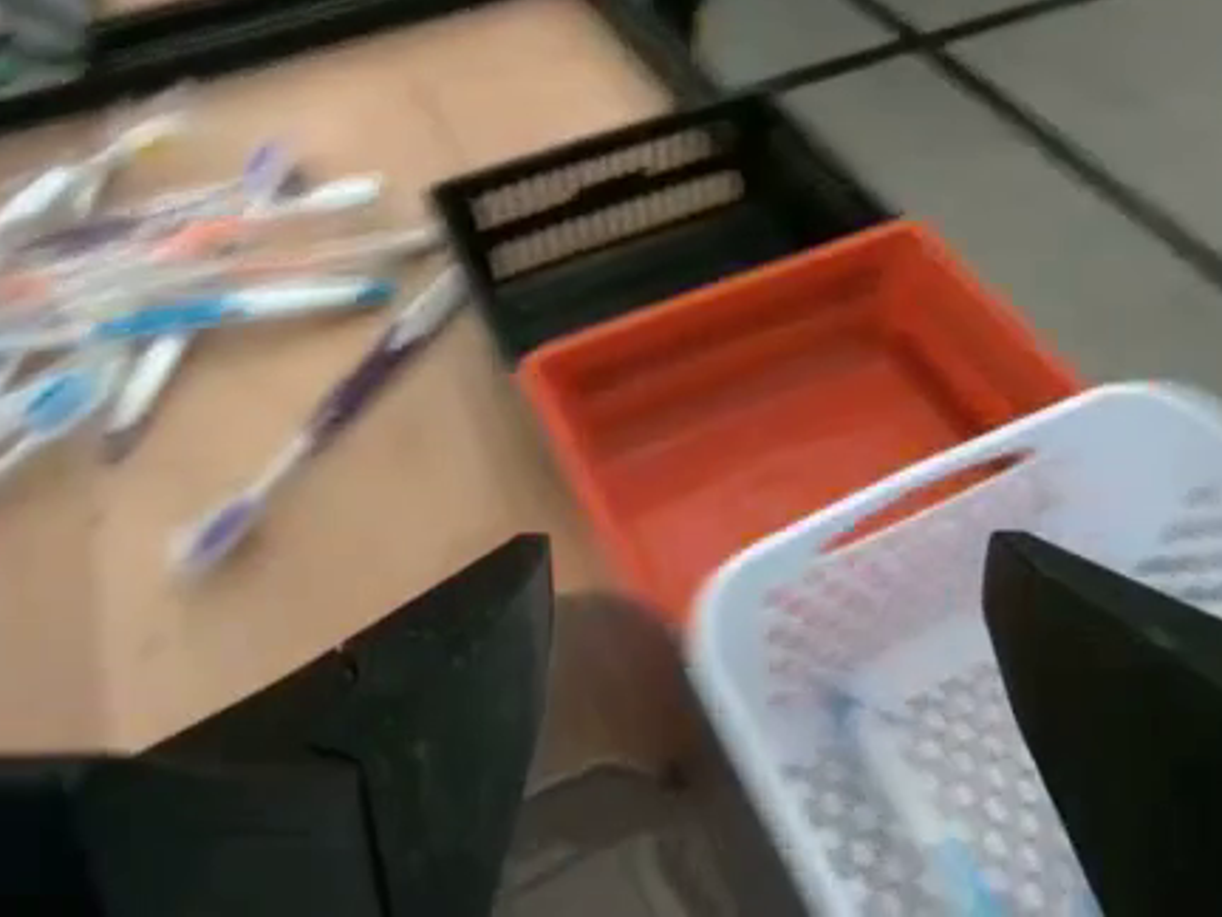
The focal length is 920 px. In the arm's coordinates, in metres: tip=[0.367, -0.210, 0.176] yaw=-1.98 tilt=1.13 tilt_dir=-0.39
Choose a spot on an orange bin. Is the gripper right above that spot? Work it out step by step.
Orange bin: pixel (745, 397)
Going straight down, the gripper lands at: (760, 828)
Offset right in the picture ~ 0.006 m
Offset up in the picture ~ 0.178 m
Picture right, in the arm's axes = (cos(yaw), sin(yaw)) = (cos(-1.98), sin(-1.98)) = (-0.398, -0.917)
Picture up, in the arm's axes = (-sin(yaw), cos(yaw)) = (0.917, -0.398)
Move = offset right * picture right + offset up * picture up = 0.006 * (-0.398, -0.917) + 0.178 * (0.917, -0.398) = (0.161, -0.076) m
Goal = tip + move = (0.367, -0.210) + (0.161, -0.076) = (0.528, -0.286) m
Length of the move = sqrt(0.161**2 + (-0.076)**2) = 0.178 m
Lined up (within 0.02 m)? 0.178 >= 0.02, so no
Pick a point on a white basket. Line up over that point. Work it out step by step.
White basket: pixel (1147, 479)
Going straight down, the gripper lands at: (760, 828)
Offset right in the picture ~ 0.109 m
Offset up in the picture ~ 0.093 m
Picture right, in the arm's axes = (cos(yaw), sin(yaw)) = (cos(-1.98), sin(-1.98)) = (-0.398, -0.917)
Picture up, in the arm's axes = (-sin(yaw), cos(yaw)) = (0.917, -0.398)
Move = offset right * picture right + offset up * picture up = 0.109 * (-0.398, -0.917) + 0.093 * (0.917, -0.398) = (0.042, -0.137) m
Goal = tip + move = (0.367, -0.210) + (0.042, -0.137) = (0.409, -0.347) m
Length of the move = sqrt(0.042**2 + (-0.137)**2) = 0.143 m
Lined up to begin with (within 0.02 m)? 0.143 >= 0.02, so no
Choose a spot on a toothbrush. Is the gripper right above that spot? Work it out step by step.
Toothbrush: pixel (216, 533)
Going straight down, the gripper lands at: (760, 828)
Offset right in the picture ~ -0.179 m
Offset up in the picture ~ 0.126 m
Picture right, in the arm's axes = (cos(yaw), sin(yaw)) = (cos(-1.98), sin(-1.98)) = (-0.398, -0.917)
Picture up, in the arm's axes = (-sin(yaw), cos(yaw)) = (0.917, -0.398)
Move = offset right * picture right + offset up * picture up = -0.179 * (-0.398, -0.917) + 0.126 * (0.917, -0.398) = (0.187, 0.114) m
Goal = tip + move = (0.367, -0.210) + (0.187, 0.114) = (0.554, -0.096) m
Length of the move = sqrt(0.187**2 + 0.114**2) = 0.219 m
Lined up (within 0.02 m)? 0.219 >= 0.02, so no
